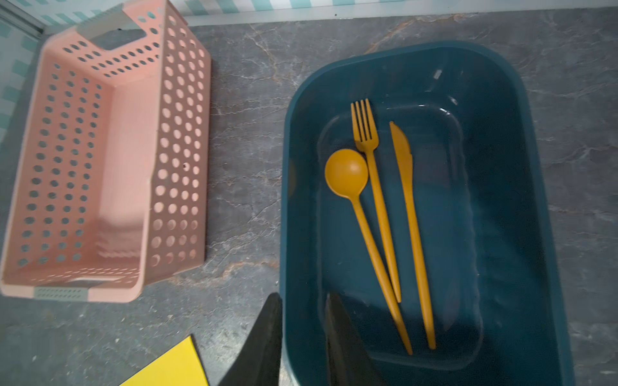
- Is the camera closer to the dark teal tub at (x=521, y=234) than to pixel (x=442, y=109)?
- yes
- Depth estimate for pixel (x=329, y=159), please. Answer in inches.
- 8.5 inches
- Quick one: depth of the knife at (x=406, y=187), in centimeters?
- 20.4 centimeters
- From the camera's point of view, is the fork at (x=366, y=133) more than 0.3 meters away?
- no
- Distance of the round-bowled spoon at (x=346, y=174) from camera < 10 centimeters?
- no
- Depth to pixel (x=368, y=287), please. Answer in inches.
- 8.0 inches
